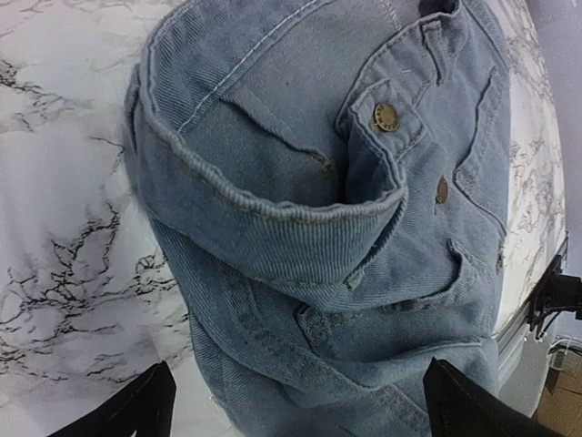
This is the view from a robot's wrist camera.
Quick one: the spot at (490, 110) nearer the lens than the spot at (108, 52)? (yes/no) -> no
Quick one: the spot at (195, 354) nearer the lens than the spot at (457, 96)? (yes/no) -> yes
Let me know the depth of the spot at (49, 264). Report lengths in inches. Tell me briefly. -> That's 3.7 in.
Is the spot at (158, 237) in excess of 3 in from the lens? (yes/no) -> yes
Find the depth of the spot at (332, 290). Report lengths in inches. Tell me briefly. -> Around 4.4 in.
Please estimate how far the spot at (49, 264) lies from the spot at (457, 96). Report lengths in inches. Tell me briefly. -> roughly 10.5 in
